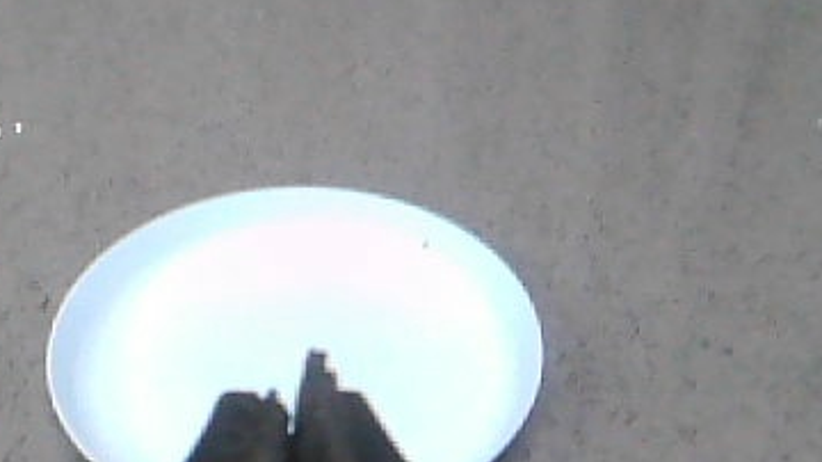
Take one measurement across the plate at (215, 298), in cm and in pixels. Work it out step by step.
Actual size ~ 18.5 cm
Edge pixels: (48, 346), (539, 339)
Size in pixels = sqrt((539 - 48)**2 + (346 - 339)**2) = 491 px
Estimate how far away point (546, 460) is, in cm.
39.6
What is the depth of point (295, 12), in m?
0.677
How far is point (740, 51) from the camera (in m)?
0.617
